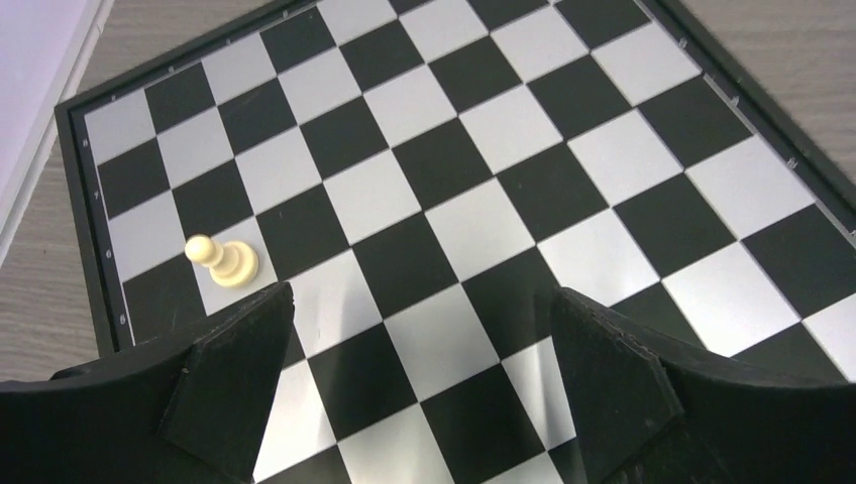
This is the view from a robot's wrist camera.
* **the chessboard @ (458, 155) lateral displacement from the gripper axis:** 2 centimetres to the right
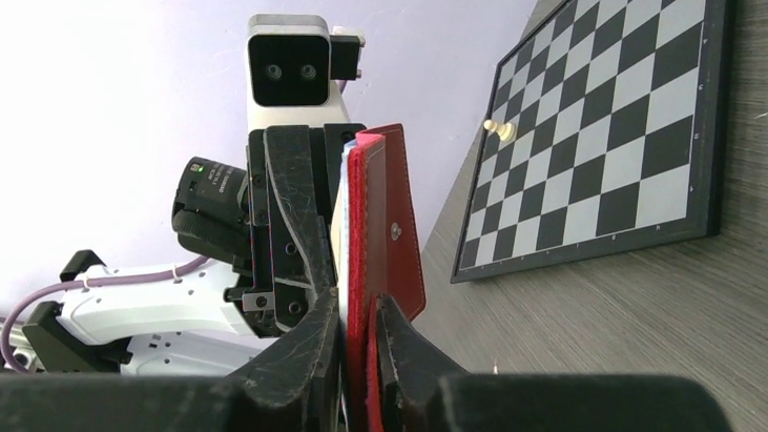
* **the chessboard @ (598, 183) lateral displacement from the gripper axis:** 18 centimetres to the right
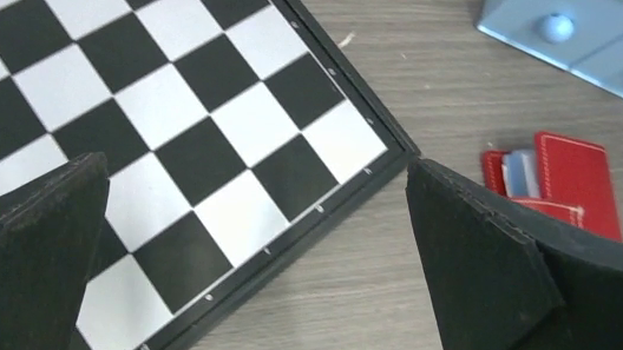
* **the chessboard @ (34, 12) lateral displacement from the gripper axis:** 12 centimetres to the left
